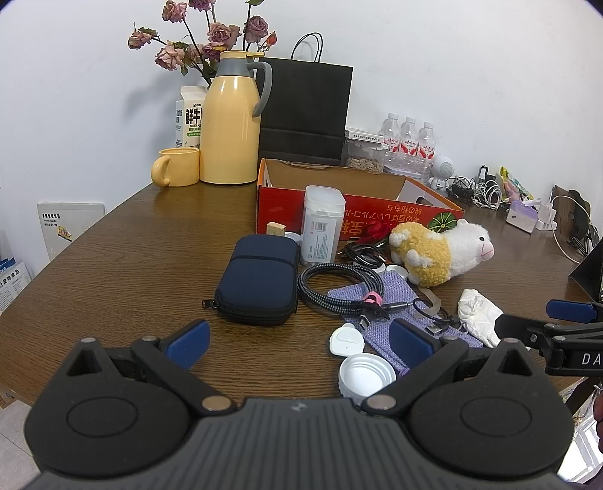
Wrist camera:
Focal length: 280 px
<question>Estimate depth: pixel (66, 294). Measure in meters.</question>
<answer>about 0.222 m</answer>
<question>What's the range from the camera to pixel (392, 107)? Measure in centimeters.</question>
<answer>about 77.5 cm</answer>
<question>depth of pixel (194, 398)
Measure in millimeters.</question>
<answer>about 60 mm</answer>
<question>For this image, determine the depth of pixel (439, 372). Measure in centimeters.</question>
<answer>about 7.1 cm</answer>
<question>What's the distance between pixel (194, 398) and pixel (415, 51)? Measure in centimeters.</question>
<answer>about 100.3 cm</answer>
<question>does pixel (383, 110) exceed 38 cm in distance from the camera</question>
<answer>yes</answer>
